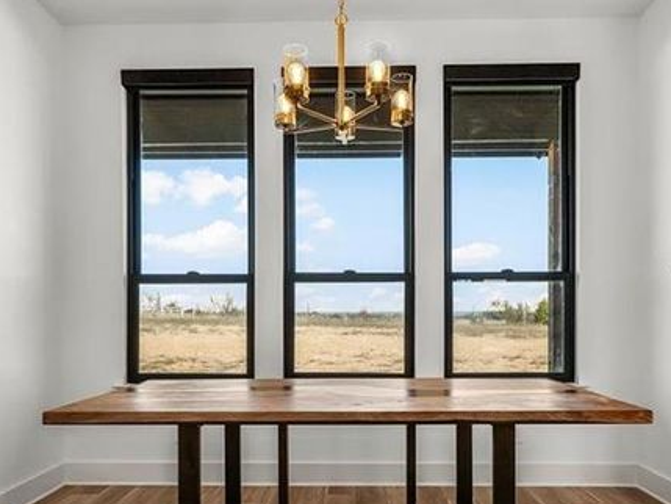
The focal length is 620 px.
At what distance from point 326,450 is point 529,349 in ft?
4.85

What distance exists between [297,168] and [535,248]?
1640 millimetres

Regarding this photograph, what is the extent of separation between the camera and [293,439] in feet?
12.8

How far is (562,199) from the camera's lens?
4120mm

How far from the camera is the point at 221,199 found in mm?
4203

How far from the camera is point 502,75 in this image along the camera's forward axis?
4099mm

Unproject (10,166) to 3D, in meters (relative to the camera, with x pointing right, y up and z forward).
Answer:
(-1.81, 0.46, 3.55)

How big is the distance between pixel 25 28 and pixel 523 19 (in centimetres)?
302

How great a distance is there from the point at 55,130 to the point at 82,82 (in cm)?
39

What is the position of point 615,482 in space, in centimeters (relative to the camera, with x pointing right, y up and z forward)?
(177, -147, 381)

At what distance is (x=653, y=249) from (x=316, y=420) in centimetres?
267

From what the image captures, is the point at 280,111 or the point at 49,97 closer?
the point at 280,111

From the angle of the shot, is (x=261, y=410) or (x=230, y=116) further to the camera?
(x=230, y=116)

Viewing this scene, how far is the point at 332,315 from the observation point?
4.07m

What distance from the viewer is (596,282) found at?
13.1ft

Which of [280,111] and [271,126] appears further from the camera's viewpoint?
[271,126]

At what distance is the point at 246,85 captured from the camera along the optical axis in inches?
164

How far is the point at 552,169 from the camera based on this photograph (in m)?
4.18

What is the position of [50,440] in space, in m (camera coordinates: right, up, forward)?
(-1.79, -1.19, 3.83)

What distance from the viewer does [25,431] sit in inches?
139

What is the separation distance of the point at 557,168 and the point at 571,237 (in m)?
0.47
